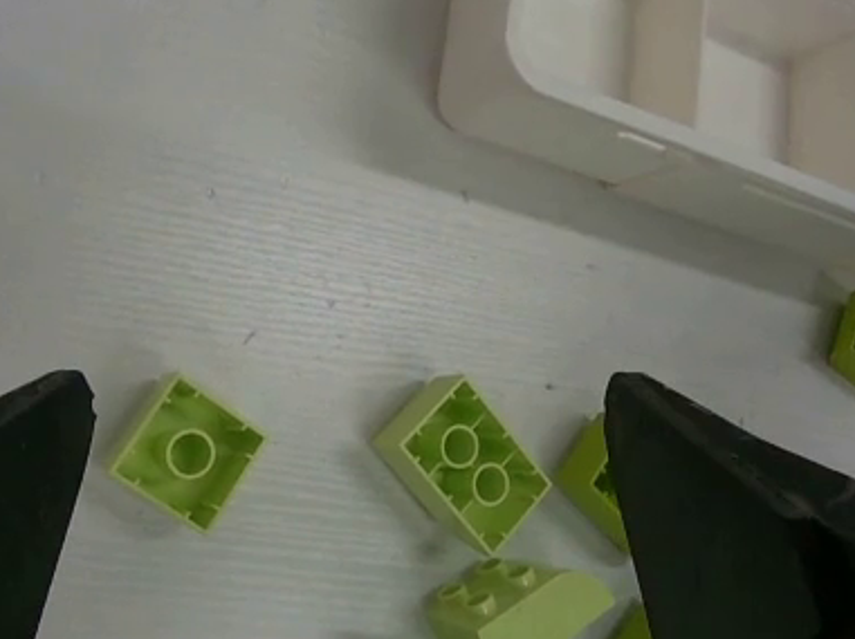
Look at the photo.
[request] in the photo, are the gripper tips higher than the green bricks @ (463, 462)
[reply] Yes.
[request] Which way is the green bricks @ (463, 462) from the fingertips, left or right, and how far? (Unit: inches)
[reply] About 1.1 inches right, I think.
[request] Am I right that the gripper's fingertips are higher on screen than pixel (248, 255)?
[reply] No.
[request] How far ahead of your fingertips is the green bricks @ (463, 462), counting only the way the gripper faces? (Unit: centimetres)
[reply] Roughly 4.7 centimetres.
